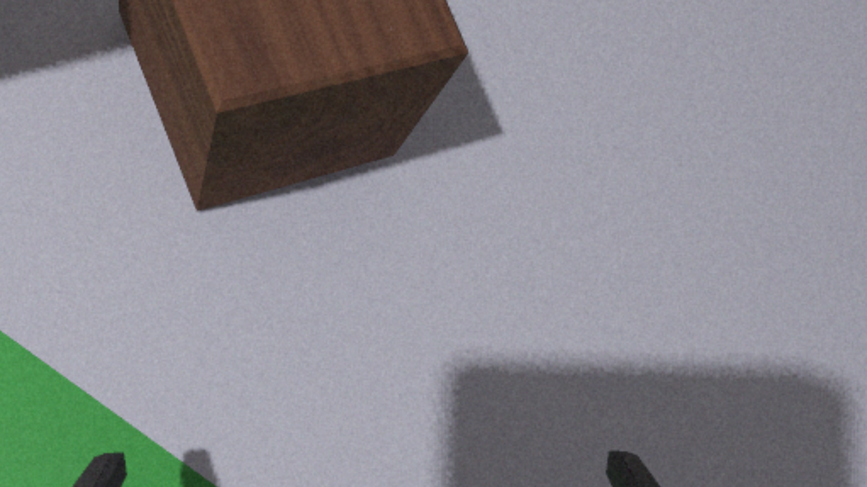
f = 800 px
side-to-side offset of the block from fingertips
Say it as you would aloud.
Fifteen millimetres left

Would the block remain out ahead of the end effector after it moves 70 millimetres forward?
No

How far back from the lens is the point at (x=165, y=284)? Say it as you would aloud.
One hundred sixty-eight millimetres

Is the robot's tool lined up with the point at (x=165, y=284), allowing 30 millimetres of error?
No

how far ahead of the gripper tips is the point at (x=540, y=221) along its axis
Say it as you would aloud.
Seventy-nine millimetres

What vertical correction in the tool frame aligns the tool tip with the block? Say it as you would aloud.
Sixty-nine millimetres up

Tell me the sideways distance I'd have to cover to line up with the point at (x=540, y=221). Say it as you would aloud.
Forty-three millimetres right

